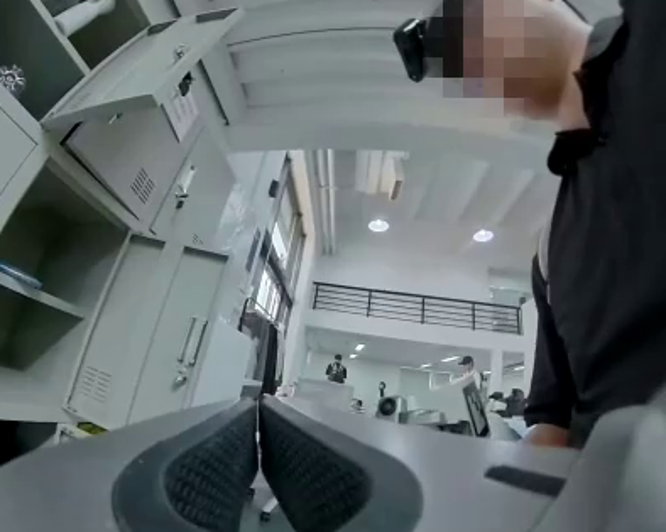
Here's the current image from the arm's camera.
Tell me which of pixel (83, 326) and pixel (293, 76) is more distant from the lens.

Pixel (293, 76)

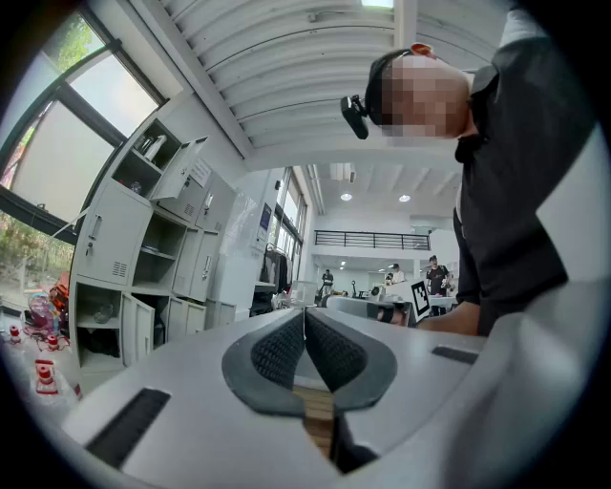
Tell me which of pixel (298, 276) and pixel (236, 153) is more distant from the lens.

Pixel (298, 276)

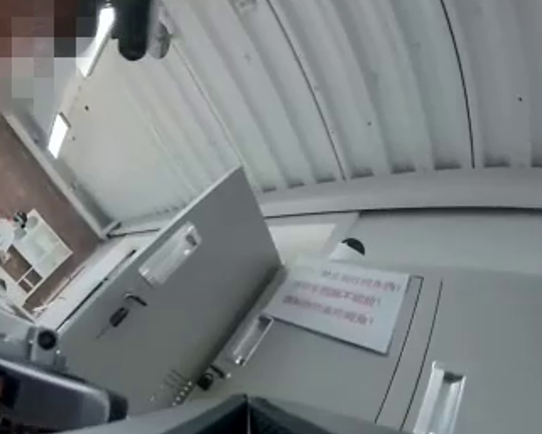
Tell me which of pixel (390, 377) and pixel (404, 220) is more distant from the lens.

Pixel (404, 220)

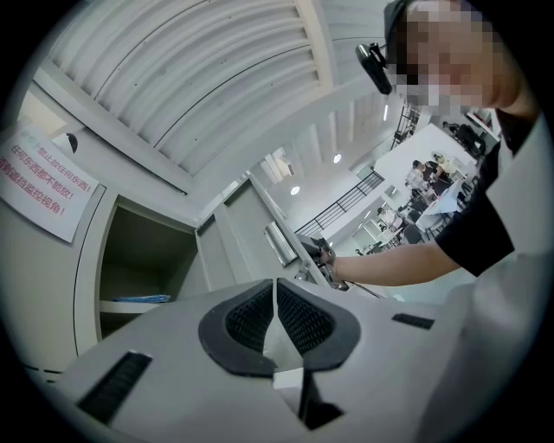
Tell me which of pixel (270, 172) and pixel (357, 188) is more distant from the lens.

Pixel (357, 188)

